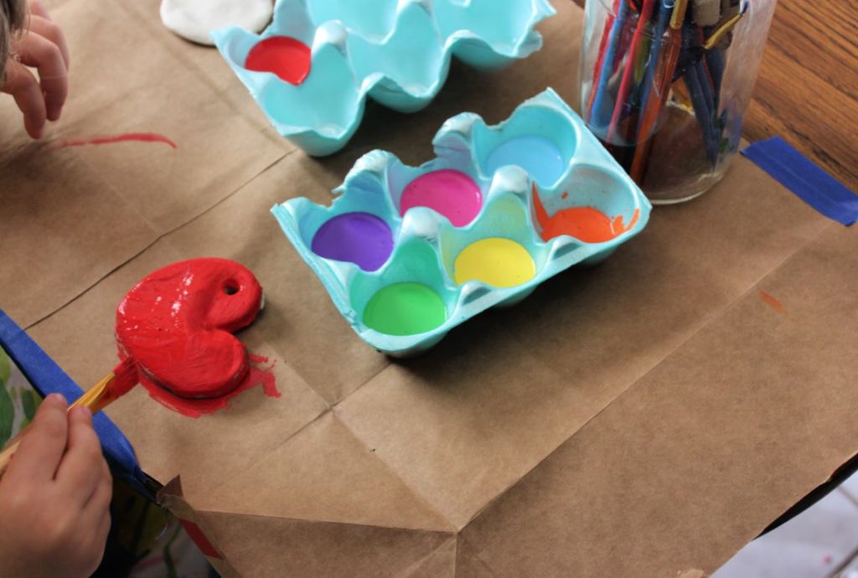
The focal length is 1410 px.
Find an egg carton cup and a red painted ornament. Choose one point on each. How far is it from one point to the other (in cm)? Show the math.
Egg carton cup: pixel (493, 218), depth ≈ 63.6 cm
Red painted ornament: pixel (191, 333), depth ≈ 61.8 cm
Offset across the image ≈ 14.3 cm
Depth offset = 63.6 - 61.8 = 1.8 cm
Distance = sqrt(offset across the image^2 + depth offset^2) = sqrt(14.3^2 + 1.8^2) = 14.4 cm
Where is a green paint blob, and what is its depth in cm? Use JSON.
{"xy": [405, 310], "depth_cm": 62.5}
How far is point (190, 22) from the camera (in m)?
0.725
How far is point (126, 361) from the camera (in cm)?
61.3
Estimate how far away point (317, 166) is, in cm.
68.2
